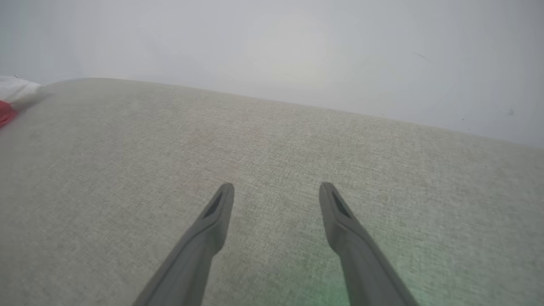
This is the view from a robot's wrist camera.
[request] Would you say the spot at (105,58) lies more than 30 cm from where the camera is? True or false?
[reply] true
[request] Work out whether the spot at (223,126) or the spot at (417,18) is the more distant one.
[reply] the spot at (417,18)
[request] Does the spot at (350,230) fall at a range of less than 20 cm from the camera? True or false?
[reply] true
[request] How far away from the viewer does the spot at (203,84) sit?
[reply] 49.3 cm
